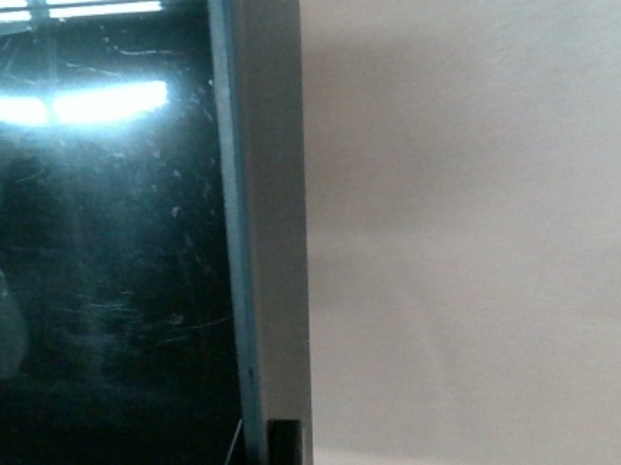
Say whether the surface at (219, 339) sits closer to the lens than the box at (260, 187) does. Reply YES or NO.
NO
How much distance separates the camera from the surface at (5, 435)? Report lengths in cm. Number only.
26.7
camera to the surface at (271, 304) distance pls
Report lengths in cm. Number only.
13.6
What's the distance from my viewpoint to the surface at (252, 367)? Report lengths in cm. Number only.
12.3
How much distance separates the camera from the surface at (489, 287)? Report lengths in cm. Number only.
26.9
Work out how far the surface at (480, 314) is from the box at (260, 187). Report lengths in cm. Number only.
18.7
